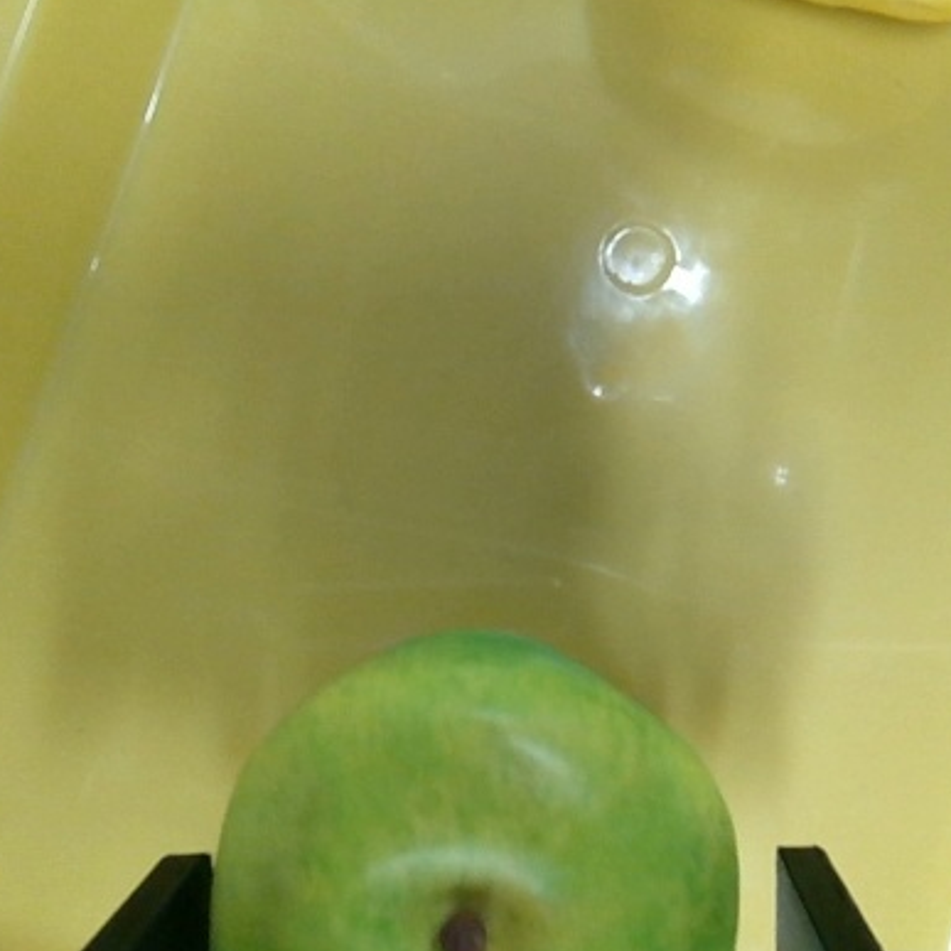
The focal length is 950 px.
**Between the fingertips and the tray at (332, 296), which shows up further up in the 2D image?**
the tray at (332, 296)

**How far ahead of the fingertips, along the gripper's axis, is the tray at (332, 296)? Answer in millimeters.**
around 44 millimeters

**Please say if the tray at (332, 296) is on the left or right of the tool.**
left

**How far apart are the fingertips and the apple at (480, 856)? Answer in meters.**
around 0.047 meters

